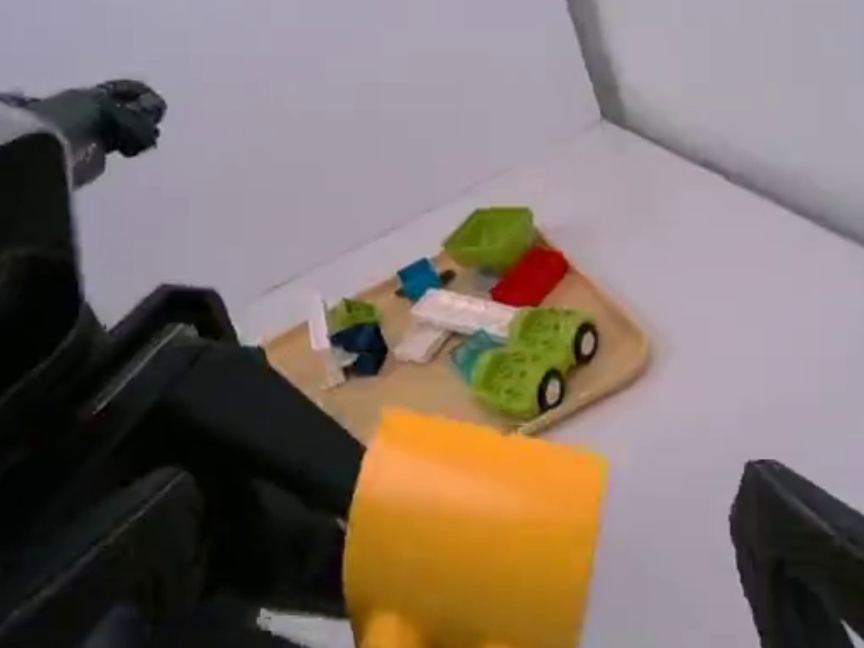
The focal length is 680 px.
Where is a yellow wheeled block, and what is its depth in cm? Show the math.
Pixel: (472, 520)
Edges: (348, 528), (589, 568)
Size in the image = sqrt((589 - 348)^2 + (568 - 528)^2) = 244 px
Physical size: about 3.1 cm
Depth = focal length * physical size / size in the image = 680 * 3.1 / 244 = 8.6 cm
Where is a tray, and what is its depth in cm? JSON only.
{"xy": [426, 388], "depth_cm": 52.3}
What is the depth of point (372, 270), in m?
0.73
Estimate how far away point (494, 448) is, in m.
0.09
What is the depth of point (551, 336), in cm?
48.2
